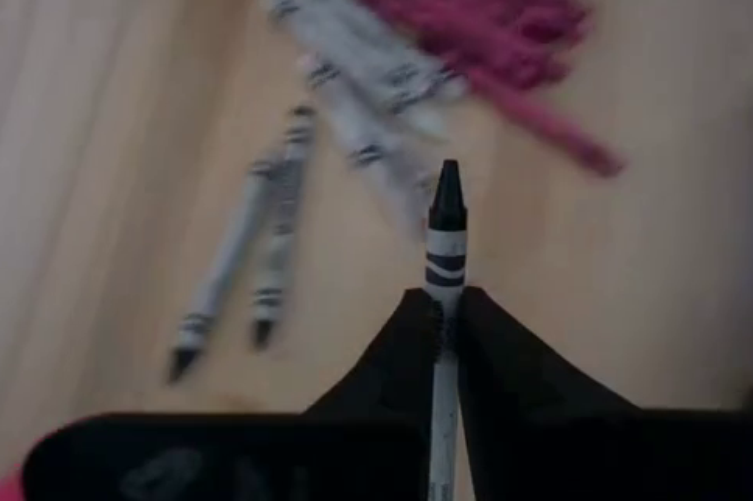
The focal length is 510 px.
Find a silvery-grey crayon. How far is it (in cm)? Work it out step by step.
Pixel: (277, 268)
Edge pixels: (259, 345), (308, 108)
Size in pixels = √((308 - 259)² + (345 - 108)²) = 242 px
Physical size ≈ 9.1 cm
Distance from the camera = focal length × physical size / size in pixels = 510 × 9.1 / 242 = 19.2 cm
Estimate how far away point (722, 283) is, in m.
0.185
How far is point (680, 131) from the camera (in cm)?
19.4
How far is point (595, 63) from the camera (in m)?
0.199
